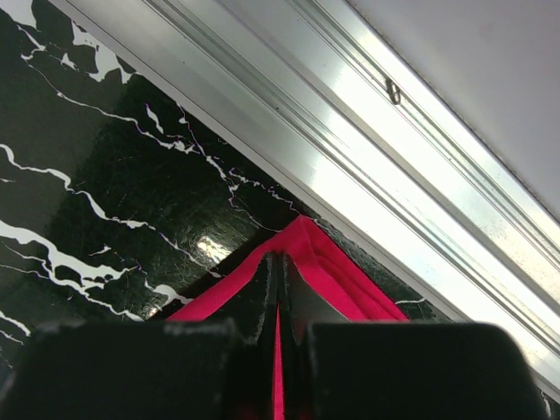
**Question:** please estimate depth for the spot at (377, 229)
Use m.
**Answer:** 0.168 m

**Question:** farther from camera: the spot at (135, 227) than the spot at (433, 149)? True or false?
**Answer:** false

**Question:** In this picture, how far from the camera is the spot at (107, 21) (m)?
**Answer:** 0.133 m

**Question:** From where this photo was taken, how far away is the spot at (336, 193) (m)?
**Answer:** 0.159 m

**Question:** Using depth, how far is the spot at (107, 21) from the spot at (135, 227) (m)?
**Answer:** 0.084 m

